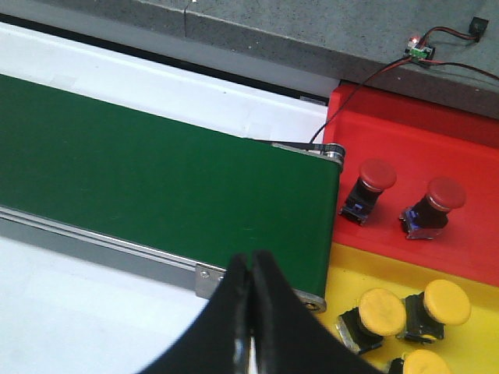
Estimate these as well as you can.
In this photo, the way the yellow tray at (x=468, y=348) must go, left or right, to reach the large-looking yellow round button at (x=382, y=311) is left.
To reach the yellow tray at (x=468, y=348), the red tray at (x=382, y=125) would have to move horizontally in the image, toward the right.
Horizontal move in the image needed to bring the yellow tray at (x=468, y=348) to the red button at (x=378, y=174): left.
